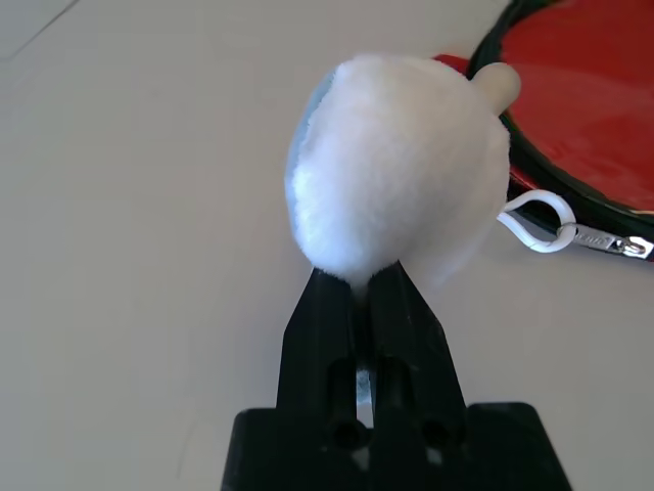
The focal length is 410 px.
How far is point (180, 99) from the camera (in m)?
0.276
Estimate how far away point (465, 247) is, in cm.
12.5
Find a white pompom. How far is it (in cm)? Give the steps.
Location: (400, 169)
Edge pixels: (392, 262), (407, 56)
Size in the image = √((407 − 392)² + (262 − 56)²) = 207 px
True size ≈ 5.5 cm
Depth = focal length × true size / size in the image = 410 × 5.5 / 207 = 10.9 cm
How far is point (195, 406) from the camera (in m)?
0.191
